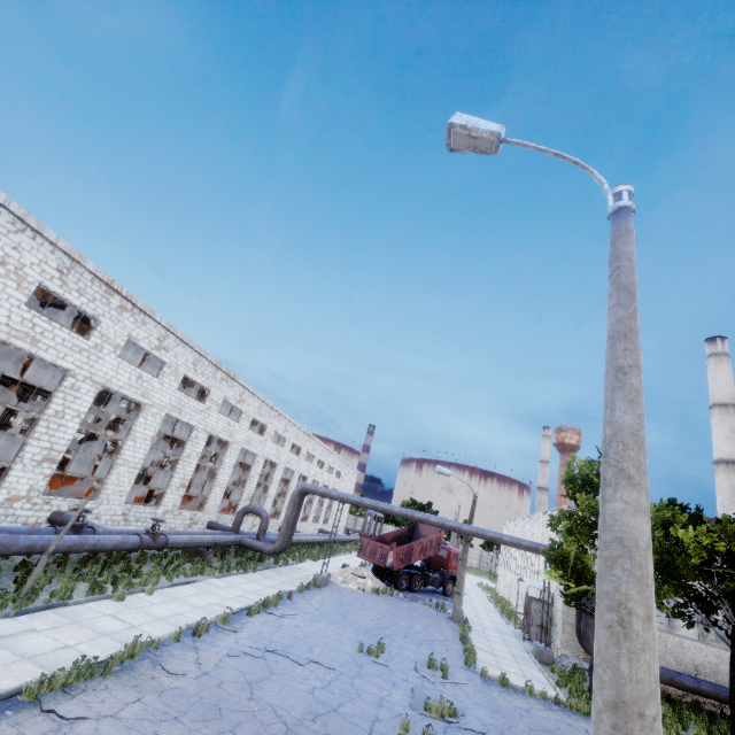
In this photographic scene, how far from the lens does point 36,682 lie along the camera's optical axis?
21.7 feet

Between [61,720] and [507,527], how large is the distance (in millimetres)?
44234

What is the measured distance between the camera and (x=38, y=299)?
19672 millimetres

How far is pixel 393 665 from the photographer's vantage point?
41.5 feet

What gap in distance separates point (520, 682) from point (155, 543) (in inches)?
635

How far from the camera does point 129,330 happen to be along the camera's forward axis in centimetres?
1836

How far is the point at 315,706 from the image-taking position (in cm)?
879

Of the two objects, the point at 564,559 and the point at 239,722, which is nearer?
the point at 239,722

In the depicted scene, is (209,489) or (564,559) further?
(209,489)

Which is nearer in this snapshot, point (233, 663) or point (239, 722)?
point (239, 722)

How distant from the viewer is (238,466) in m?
61.1

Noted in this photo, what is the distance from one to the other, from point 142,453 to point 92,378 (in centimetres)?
542

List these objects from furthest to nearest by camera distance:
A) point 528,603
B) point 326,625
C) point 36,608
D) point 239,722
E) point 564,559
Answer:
point 528,603
point 564,559
point 326,625
point 36,608
point 239,722

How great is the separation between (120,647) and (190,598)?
5.00 meters

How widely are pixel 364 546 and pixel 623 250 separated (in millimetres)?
28090

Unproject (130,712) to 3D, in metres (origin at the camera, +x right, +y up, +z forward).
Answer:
(-4.46, -6.49, 6.91)

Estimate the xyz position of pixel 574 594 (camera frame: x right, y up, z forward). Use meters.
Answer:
(8.83, -9.66, 15.66)

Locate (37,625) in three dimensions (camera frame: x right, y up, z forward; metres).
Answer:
(-8.14, -6.35, 9.05)

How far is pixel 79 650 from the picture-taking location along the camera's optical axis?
8.48 metres

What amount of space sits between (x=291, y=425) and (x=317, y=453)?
31.8 feet

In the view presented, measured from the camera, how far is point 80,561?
14203 mm

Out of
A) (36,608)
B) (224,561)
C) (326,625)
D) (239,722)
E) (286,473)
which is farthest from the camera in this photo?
(286,473)

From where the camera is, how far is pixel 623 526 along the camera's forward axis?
3125mm
